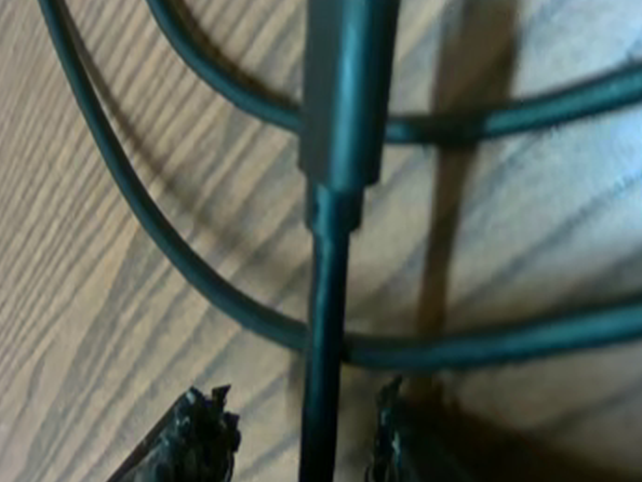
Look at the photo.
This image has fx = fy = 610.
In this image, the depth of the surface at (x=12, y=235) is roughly 7 inches.
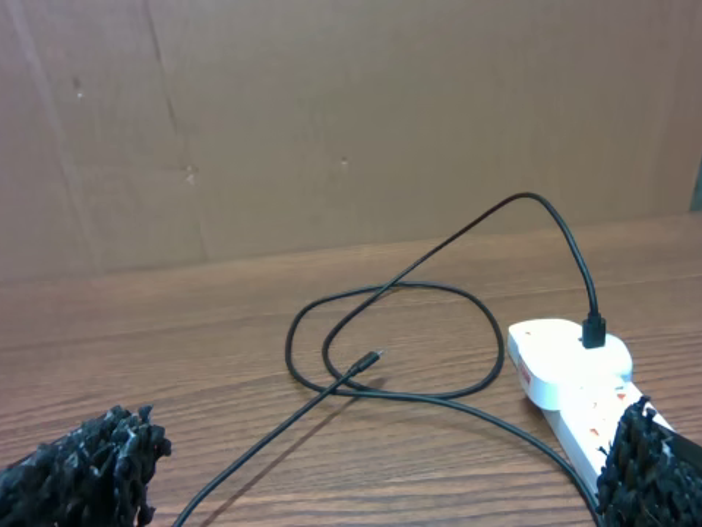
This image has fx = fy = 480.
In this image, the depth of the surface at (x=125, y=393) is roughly 16 inches.
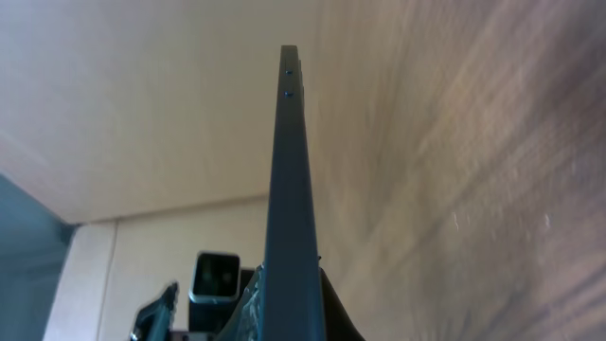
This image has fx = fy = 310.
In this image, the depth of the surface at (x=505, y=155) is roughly 9 inches.
